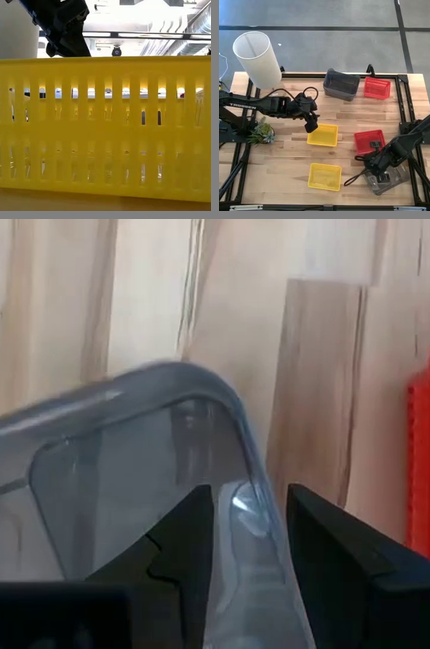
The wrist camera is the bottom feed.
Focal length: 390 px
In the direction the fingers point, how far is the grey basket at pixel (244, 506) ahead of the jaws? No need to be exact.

Still 3 inches.

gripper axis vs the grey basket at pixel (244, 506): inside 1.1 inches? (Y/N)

N

